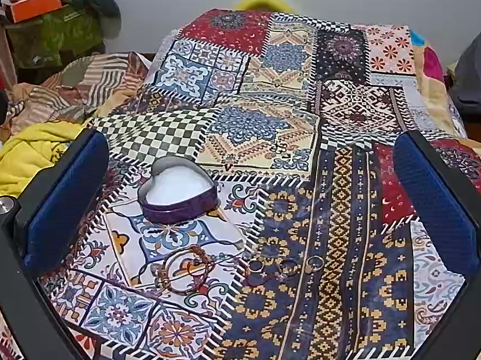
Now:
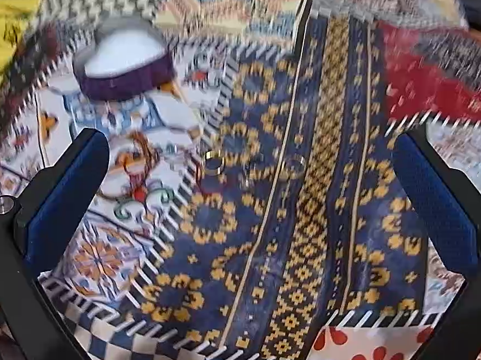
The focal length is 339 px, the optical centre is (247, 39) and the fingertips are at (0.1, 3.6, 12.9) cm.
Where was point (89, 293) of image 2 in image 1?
[173, 355]
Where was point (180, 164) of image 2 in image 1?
[231, 267]
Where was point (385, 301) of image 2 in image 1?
[385, 341]
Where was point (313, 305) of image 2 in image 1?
[335, 350]
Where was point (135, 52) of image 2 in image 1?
[186, 187]
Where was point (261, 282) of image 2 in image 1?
[298, 338]
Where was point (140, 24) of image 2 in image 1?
[186, 163]
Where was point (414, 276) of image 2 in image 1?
[404, 323]
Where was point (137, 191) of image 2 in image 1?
[200, 287]
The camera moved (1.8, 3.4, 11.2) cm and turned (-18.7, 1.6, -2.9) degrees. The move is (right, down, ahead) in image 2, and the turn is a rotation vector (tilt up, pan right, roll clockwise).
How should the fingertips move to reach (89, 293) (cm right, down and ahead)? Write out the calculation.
Match in image 1: (173, 355)
Lens distortion: too large to triangulate
Estimated depth ≈ 15.4 cm
Right of the camera ≈ -10.2 cm
Down from the camera ≈ 16.4 cm
From the fingertips = (right, down, depth) − fingertips = (-10.2, 16.4, 15.4) − (0.1, 3.6, 12.9) = (-10.3, 12.8, 2.5) cm
Between the fingers? no
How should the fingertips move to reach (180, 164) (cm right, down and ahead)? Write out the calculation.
Match in image 1: (231, 267)
Lens distortion: large, but it mostly cancels out here
Corrected for the turn = (231, 267) rotated by (18.7, -1.6, 2.9) degrees = (217, 130)
Parallax in x = 217 − 180 = 37 px
Pixels from centre = 217 − 247 = -30 px
Depth = (focal length × move right − pixels from centre × move ahead) ÷ parallax = (339 × 1.8 − (-30) × 11.2) ÷ 37 = (610.2 − (-336)) ÷ 37 = 946.2 ÷ 37 = 25.6 cm
Right of the camera ≈ -5.4 cm
Down from the camera ≈ 10.1 cm
From the fingertips = (right, down, depth) − fingertips = (-5.4, 10.1, 25.6) − (0.1, 3.6, 12.9) = (-5.5, 6.5, 12.7) cm
Between the fingers? no
